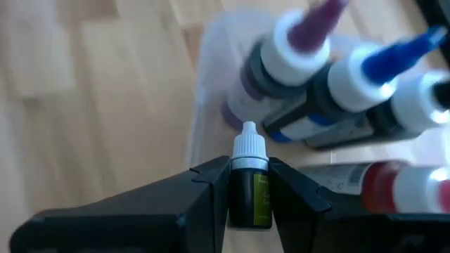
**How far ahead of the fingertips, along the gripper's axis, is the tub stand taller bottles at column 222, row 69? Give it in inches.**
approx. 4.0 in

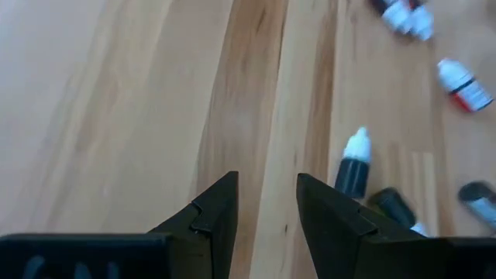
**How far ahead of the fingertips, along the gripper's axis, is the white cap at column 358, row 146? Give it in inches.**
approx. 2.4 in

